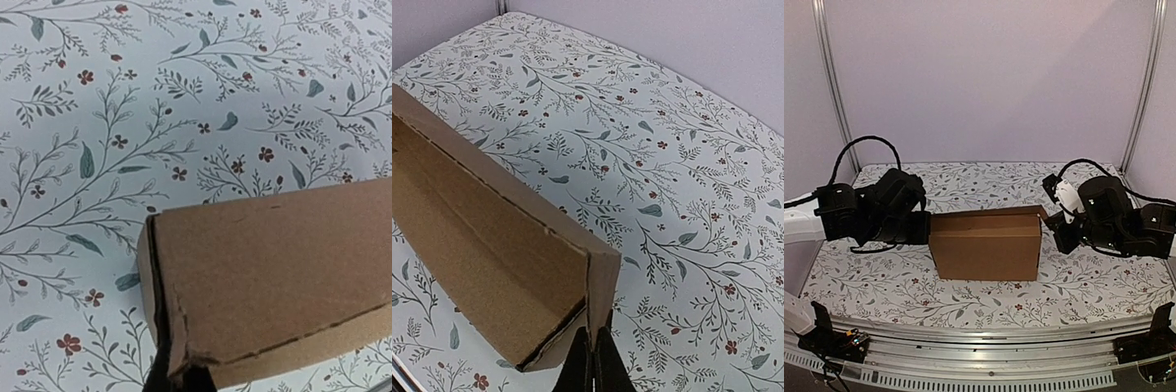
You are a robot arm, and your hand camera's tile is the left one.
**How much distance separates the camera from the table located at (63, 100)?
1) 162 millimetres 2) 297 millimetres 3) 89 millimetres 4) 49 millimetres**
2

**how far is the table located at (63, 100) from the surface at (122, 297) in real life
1) 191 millimetres 2) 101 millimetres 3) 28 millimetres 4) 53 millimetres**
1

**Which is nearest the camera out of the surface at (210, 64) and the surface at (1, 124)?
1) the surface at (1, 124) 2) the surface at (210, 64)**
1

**What depth would a depth sensor at the camera report for the surface at (103, 177)?
1) 289 millimetres 2) 140 millimetres**
1

**What's the z-distance of the surface at (122, 297) from the camera?
1) 190 millimetres 2) 268 millimetres**
2

**how far away is the surface at (51, 11) from the camera in this shot
1) 318 millimetres 2) 175 millimetres**
1

